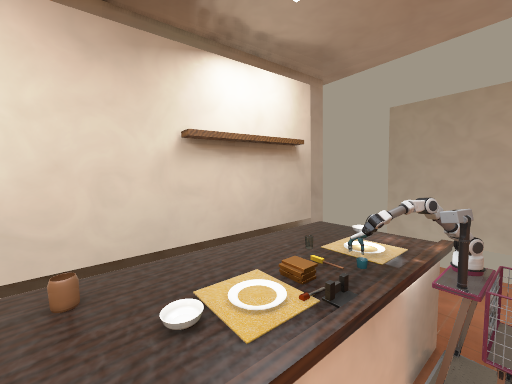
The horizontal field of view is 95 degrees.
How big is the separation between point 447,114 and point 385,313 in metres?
4.955

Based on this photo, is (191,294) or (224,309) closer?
(224,309)

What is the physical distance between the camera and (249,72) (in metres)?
2.301

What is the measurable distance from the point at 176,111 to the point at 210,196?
760 mm

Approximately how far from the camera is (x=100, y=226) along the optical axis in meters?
1.605

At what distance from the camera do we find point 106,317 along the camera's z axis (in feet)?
3.462

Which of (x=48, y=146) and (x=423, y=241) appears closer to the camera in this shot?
(x=48, y=146)

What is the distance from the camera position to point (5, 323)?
103.0 cm

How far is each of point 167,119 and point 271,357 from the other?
1.717m

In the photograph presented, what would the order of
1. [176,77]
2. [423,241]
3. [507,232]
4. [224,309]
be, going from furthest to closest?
1. [507,232]
2. [423,241]
3. [176,77]
4. [224,309]

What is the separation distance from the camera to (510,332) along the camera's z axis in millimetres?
1463

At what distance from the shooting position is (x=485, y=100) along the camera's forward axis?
13.654 ft

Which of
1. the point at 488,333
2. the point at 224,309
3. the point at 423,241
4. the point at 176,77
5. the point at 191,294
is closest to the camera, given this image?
the point at 224,309

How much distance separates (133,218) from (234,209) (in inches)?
34.86

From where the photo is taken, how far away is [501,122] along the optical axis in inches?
158.60

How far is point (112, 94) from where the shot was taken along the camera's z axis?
160.8cm

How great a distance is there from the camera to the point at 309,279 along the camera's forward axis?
134.0 centimetres

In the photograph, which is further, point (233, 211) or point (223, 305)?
point (233, 211)

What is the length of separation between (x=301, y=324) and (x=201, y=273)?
74.7 centimetres

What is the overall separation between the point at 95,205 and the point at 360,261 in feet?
5.863

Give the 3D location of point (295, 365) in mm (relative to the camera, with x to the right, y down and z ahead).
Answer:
(128, 561, 757)

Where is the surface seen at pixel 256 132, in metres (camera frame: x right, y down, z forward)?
(0.005, -0.608, 2.393)

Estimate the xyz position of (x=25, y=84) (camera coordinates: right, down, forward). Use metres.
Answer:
(-1.324, -0.617, 1.345)
